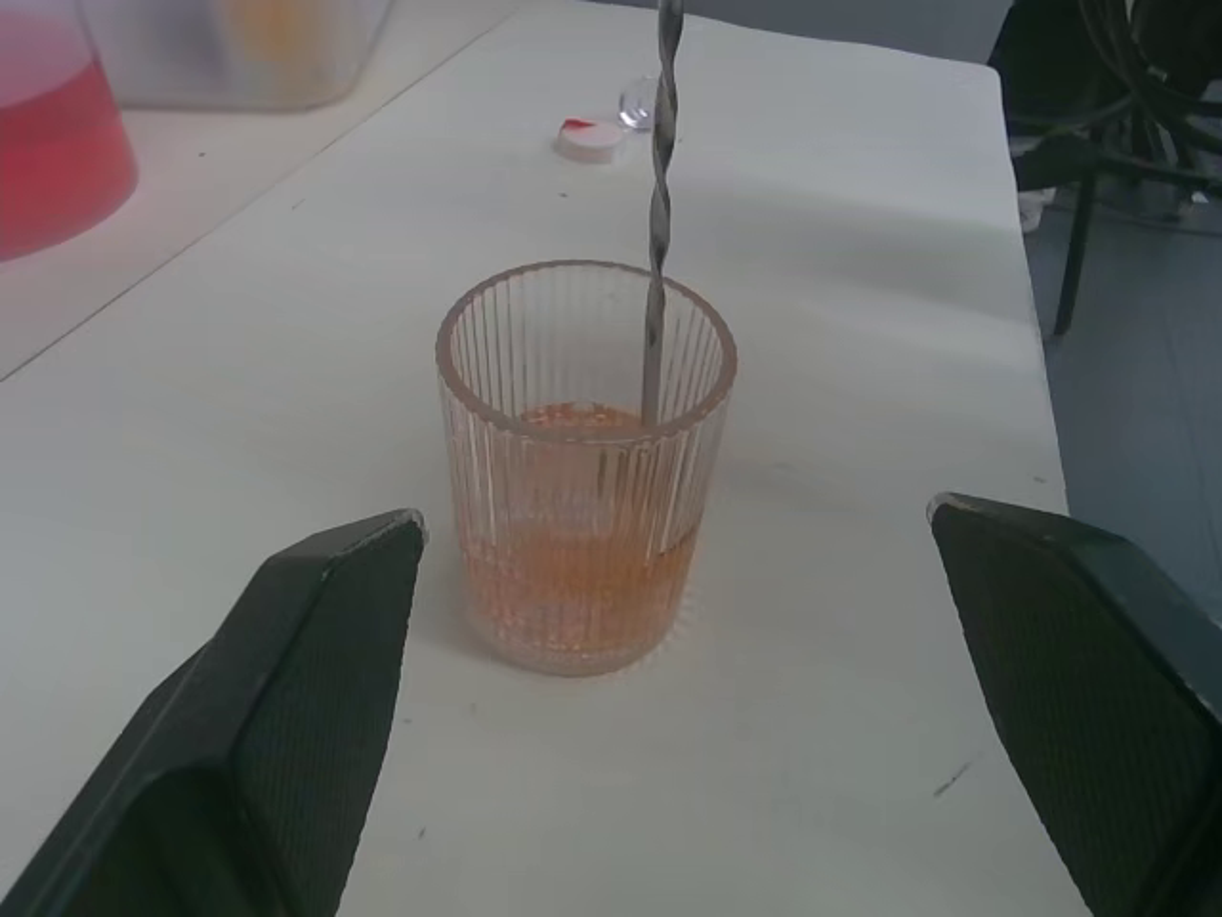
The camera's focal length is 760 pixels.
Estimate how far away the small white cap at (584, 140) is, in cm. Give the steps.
Real span ≈ 4.0 cm
Opposite edges: (556, 138), (623, 144)
Span in pixels = √((623 − 556)² + (144 − 138)²) = 67 px
Depth = focal length × real span / span in pixels = 760 × 4.0 / 67 = 45.4 cm
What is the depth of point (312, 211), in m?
0.399
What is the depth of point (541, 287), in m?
0.195
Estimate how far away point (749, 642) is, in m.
0.225
